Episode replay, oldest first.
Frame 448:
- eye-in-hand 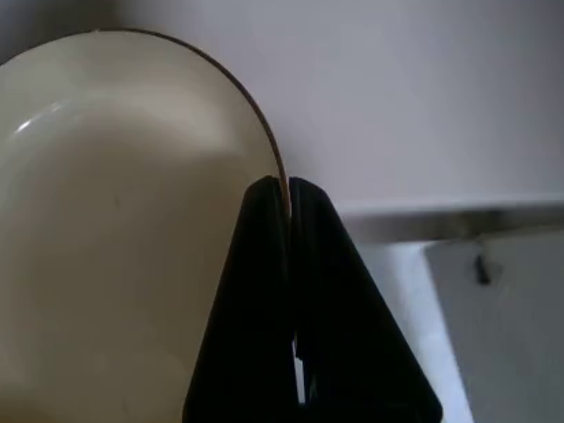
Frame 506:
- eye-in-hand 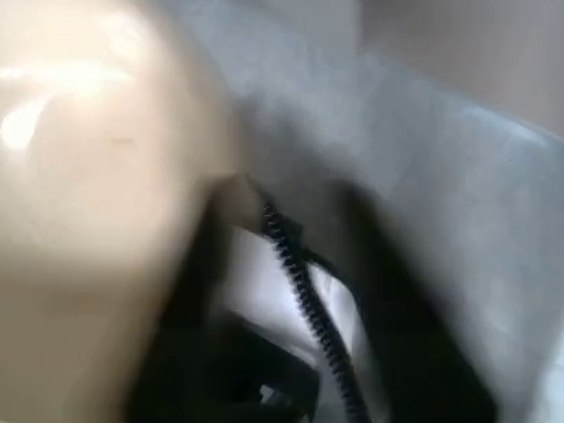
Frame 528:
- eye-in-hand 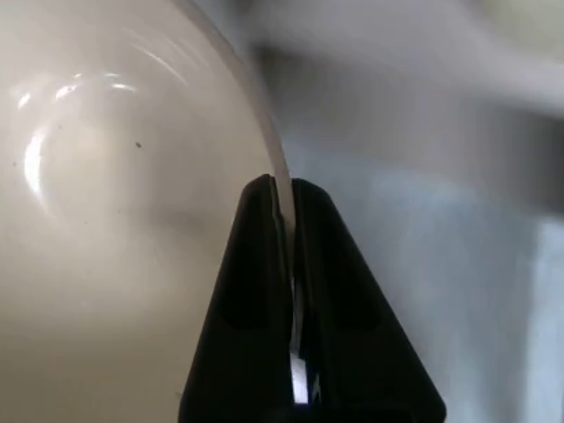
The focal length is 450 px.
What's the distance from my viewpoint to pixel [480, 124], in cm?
~52.4 centimetres
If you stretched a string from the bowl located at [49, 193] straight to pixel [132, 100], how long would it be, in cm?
~5.2 centimetres
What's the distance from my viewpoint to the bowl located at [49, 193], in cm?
~17.2 centimetres
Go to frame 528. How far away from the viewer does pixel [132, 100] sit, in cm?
~15.9 centimetres
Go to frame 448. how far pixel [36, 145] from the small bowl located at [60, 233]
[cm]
~3.3 centimetres
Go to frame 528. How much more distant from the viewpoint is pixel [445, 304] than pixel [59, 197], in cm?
~45.4 centimetres
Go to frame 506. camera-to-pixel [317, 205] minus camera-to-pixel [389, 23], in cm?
~15.5 centimetres
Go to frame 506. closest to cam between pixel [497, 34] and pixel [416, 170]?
pixel [497, 34]
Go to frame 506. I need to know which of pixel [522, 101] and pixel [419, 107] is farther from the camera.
pixel [419, 107]
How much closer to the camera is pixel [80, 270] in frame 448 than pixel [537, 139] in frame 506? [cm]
44.8 centimetres
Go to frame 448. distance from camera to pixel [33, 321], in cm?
~15.1 centimetres
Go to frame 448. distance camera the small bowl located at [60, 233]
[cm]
~15.5 centimetres
